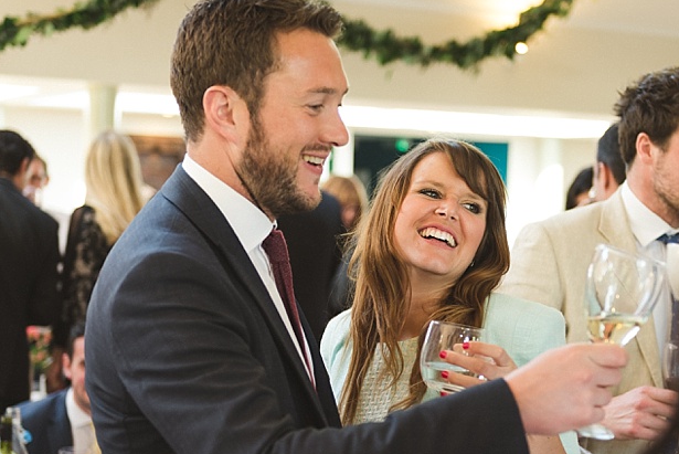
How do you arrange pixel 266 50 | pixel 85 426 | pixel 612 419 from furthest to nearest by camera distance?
pixel 85 426 > pixel 612 419 > pixel 266 50

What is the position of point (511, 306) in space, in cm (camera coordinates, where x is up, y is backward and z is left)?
(-16, -215, -35)

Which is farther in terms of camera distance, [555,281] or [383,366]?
[555,281]

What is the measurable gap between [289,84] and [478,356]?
19.6 inches

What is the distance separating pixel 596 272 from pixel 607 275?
0.05ft

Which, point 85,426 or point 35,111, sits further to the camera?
point 35,111

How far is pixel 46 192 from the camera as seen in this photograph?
12760mm

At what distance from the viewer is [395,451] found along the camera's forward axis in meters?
1.26

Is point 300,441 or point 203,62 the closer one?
point 300,441

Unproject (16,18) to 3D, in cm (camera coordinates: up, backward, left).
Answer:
(116, -613, 180)

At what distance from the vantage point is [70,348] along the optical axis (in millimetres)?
4354

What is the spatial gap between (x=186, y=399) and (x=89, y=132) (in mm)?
6225

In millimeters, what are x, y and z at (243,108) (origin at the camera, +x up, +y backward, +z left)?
(178, -1639, 144)

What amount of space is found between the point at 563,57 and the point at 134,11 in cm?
305

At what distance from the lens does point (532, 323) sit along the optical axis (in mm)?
2081

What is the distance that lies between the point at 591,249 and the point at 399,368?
731mm

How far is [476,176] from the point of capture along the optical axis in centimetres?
229

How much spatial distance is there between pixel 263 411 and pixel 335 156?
10202 millimetres

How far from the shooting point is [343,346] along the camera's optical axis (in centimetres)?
225

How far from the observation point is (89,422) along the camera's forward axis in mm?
3524

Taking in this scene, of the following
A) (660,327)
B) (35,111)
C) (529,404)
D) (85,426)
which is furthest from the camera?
(35,111)

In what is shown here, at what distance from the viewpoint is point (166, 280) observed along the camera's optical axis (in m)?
1.39

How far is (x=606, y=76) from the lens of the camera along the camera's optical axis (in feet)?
25.7
